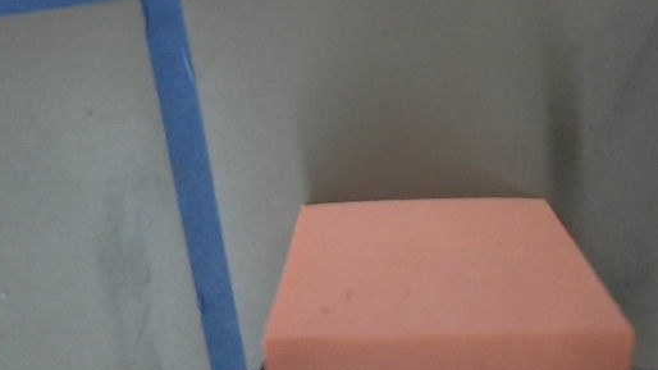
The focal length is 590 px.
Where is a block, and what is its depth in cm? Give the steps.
Location: (462, 311)
Edges: (272, 312), (620, 312)
Size in pixels = 620 - 272 = 348 px
Actual size ≈ 6.2 cm
Distance from the camera = focal length × actual size / size in pixels = 590 × 6.2 / 348 = 10.5 cm
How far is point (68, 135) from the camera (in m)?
0.152
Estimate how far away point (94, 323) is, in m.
0.164
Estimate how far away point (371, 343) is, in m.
0.099
